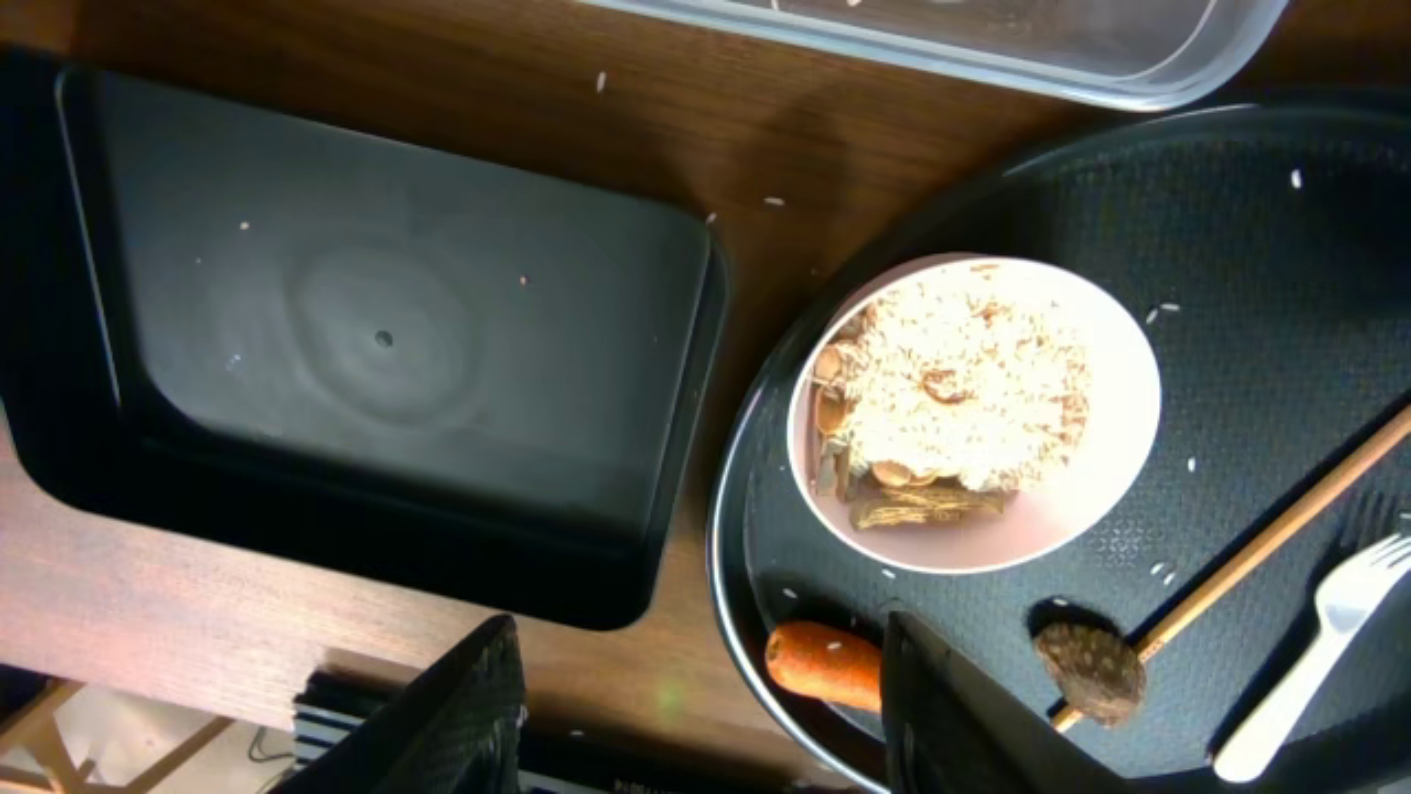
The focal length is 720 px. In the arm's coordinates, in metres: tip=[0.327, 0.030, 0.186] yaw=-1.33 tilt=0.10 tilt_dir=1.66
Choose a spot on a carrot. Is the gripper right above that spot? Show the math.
Carrot: pixel (825, 662)
Spot straight below the gripper: (756, 269)
Offset right in the picture: about 0.039 m
Offset up in the picture: about -0.172 m
Picture right, in the arm's axes = (cos(yaw), sin(yaw)) = (cos(-1.33), sin(-1.33)) = (0.238, -0.971)
Picture up, in the arm's axes = (-sin(yaw), cos(yaw)) = (0.971, 0.238)
Move = offset right * picture right + offset up * picture up = 0.039 * (0.238, -0.971) + (-0.172) * (0.971, 0.238) = (-0.158, -0.079) m
New position = tip + move = (0.327, 0.030) + (-0.158, -0.079) = (0.169, -0.049) m
Distance to move = sqrt((-0.158)^2 + (-0.079)^2) = 0.177 m
Lined up (within 0.02 m)? 0.177 >= 0.02, so no
